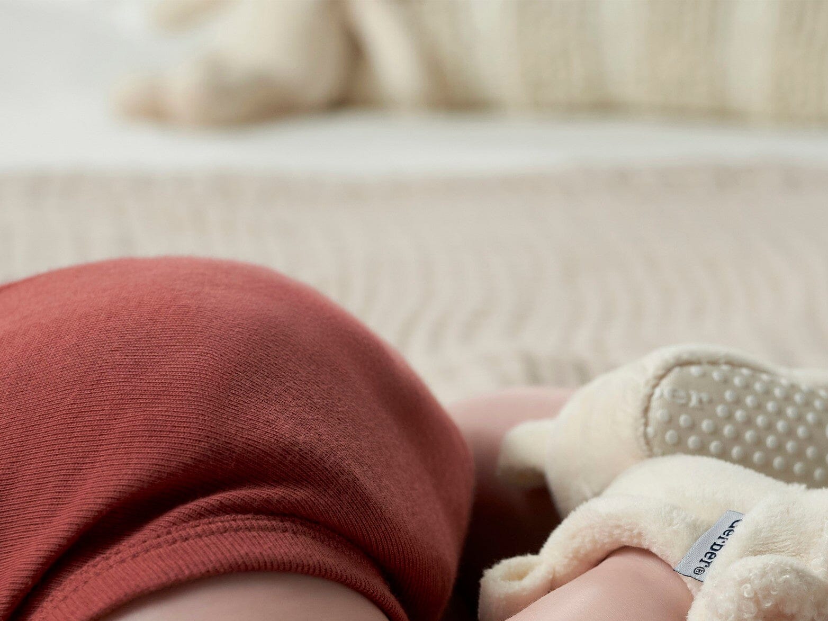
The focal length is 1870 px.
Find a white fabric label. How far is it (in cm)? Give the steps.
Pixel: (708, 546)
Edges: (684, 575), (736, 512)
Size in pixels = √((736 − 684)² + (575 − 512)²) = 82 px
True size ≈ 1.9 cm
Distance = focal length × true size / size in pixels = 1870 × 1.9 / 82 = 43.3 cm
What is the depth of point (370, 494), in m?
0.436
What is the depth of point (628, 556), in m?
0.445
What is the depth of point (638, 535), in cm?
44.3
